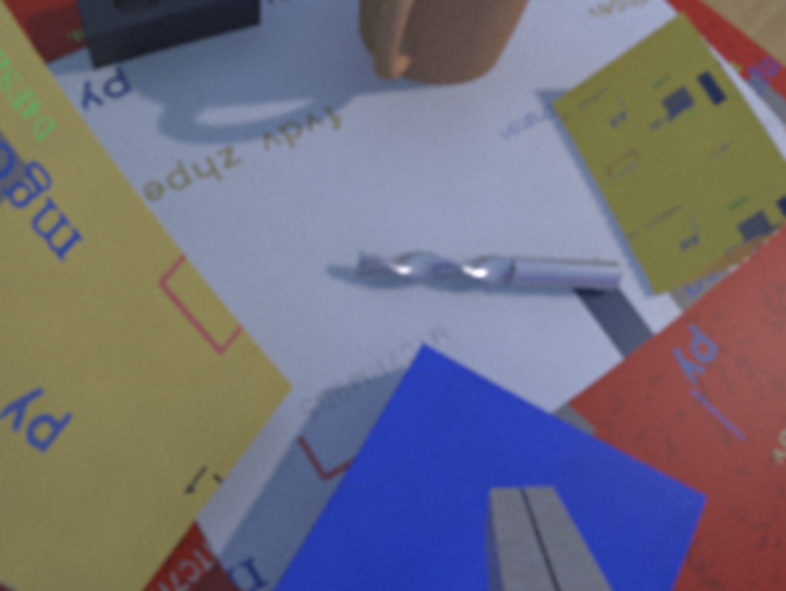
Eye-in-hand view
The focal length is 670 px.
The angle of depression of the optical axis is 65 deg.
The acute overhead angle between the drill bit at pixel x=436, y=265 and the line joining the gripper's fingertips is 1 deg.
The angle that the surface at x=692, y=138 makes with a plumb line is 43 deg.
